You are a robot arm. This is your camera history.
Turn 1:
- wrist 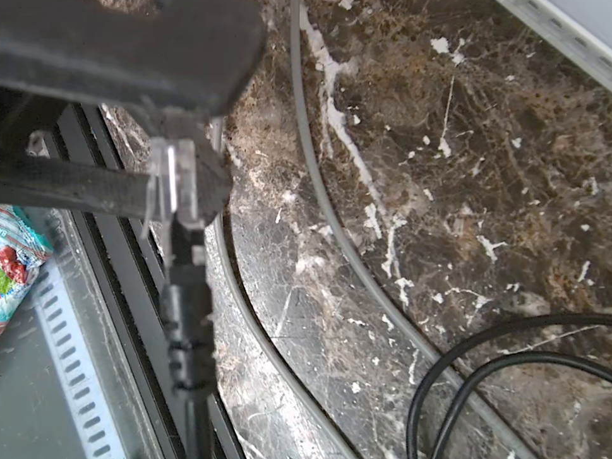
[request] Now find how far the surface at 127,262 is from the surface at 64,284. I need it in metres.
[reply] Roughly 0.065 meters.
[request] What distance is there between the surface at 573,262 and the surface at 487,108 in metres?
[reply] Roughly 0.087 meters.
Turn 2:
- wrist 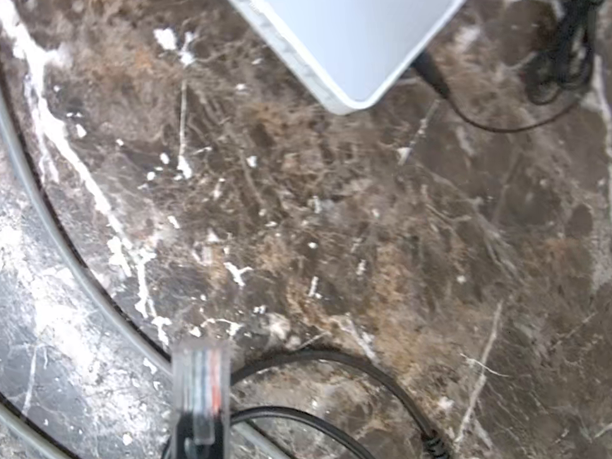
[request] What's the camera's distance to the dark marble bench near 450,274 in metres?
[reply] Roughly 0.255 meters.
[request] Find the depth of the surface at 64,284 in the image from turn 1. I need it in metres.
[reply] Roughly 0.314 meters.
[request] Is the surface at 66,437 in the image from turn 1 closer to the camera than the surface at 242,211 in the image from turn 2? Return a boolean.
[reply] False
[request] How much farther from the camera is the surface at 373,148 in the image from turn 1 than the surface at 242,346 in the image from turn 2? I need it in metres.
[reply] 0.055 meters.
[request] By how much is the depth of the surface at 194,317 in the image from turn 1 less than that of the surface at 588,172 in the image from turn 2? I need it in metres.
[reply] 0.194 meters.
